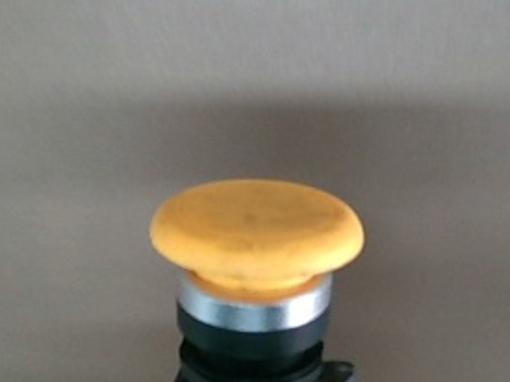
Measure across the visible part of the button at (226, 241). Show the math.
Physical size ≈ 3.9 cm
Edges: (153, 241), (362, 241)
Apparent size = 362 - 153 = 209 px
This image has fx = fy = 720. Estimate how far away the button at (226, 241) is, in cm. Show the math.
Depth = focal length × physical size / apparent size = 720 × 3.9 / 209 = 13.4 cm
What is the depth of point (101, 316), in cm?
25.4
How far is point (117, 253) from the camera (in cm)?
24.9
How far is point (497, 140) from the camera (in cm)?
23.8
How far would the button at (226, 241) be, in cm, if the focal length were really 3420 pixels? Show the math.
Depth = focal length × physical size / apparent size = 3420 × 3.9 / 209 = 63.8 cm
